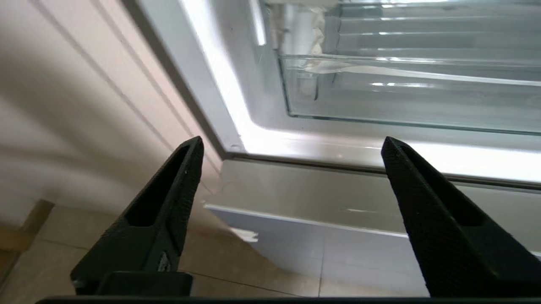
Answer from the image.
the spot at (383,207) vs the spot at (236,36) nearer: the spot at (236,36)
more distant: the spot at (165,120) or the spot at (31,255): the spot at (31,255)
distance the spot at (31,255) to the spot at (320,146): 56 in
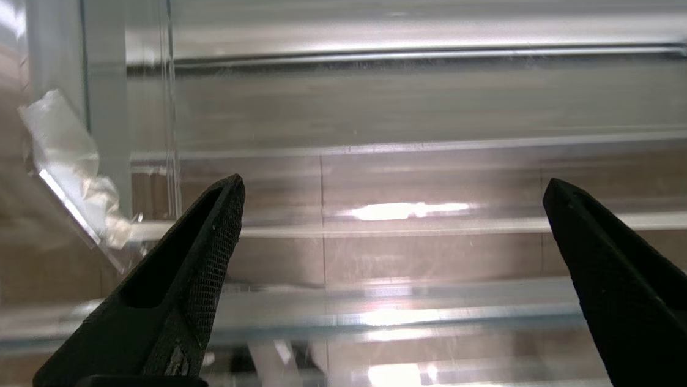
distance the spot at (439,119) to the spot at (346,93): 3 in
